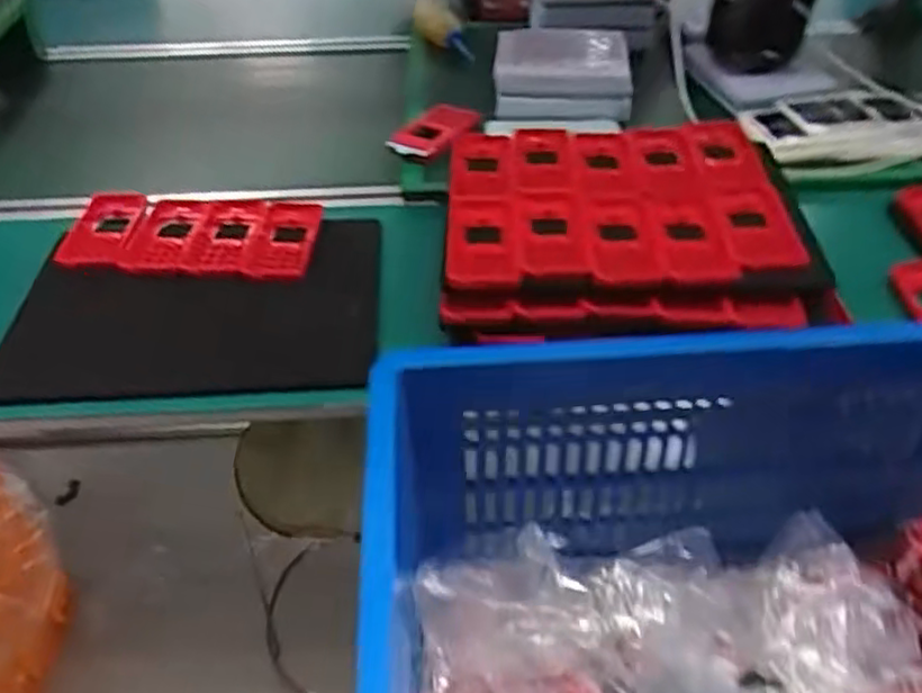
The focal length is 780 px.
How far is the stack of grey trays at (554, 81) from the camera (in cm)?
102.5
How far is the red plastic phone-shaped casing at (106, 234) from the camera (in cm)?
85.2
